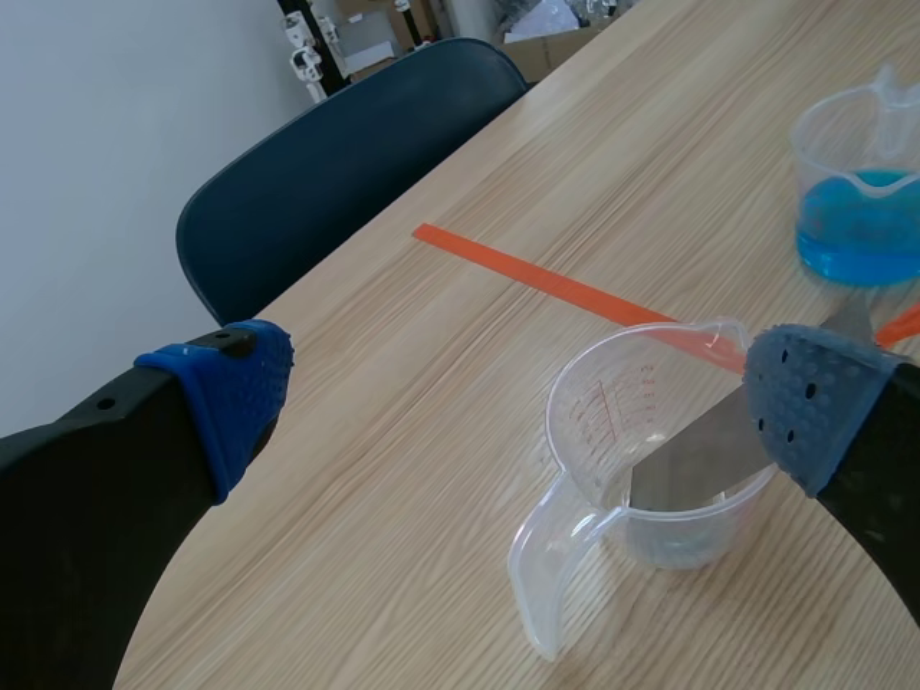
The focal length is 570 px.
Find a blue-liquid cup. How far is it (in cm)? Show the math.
Location: (857, 140)
Edges: (856, 88), (856, 283)
Size in pixels = 283 - 88 = 195 px
Physical size ≈ 11.2 cm
Distance = focal length · physical size / size in pixels = 570 · 11.2 / 195 = 32.7 cm
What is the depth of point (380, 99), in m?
0.618
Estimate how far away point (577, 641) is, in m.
0.261
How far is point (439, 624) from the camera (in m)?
0.286
